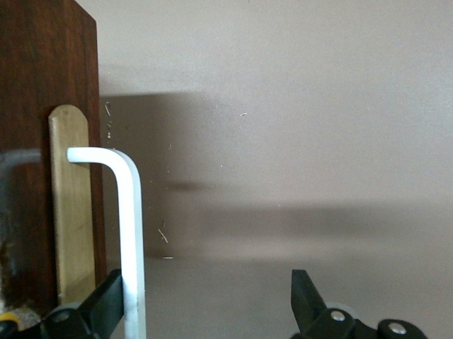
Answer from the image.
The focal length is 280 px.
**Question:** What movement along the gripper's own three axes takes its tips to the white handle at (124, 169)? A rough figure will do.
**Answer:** 4 centimetres to the left, 7 centimetres up, 2 centimetres back

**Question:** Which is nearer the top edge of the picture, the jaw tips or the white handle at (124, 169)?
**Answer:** the white handle at (124, 169)

